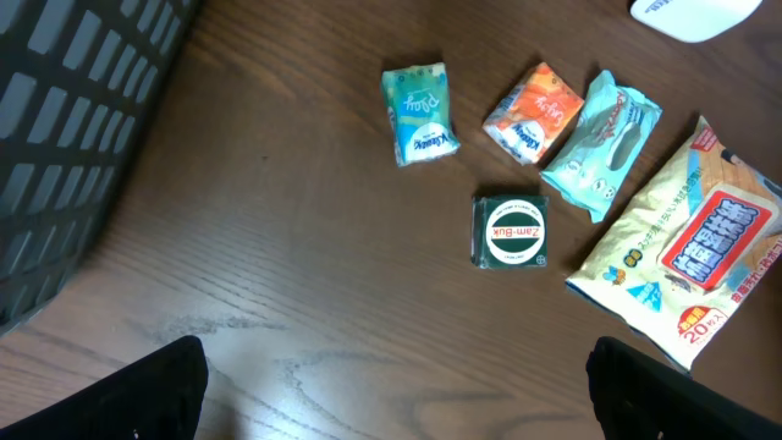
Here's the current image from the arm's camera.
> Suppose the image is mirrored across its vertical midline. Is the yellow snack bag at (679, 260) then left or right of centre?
Left
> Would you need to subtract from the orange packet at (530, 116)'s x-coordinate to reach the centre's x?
Yes
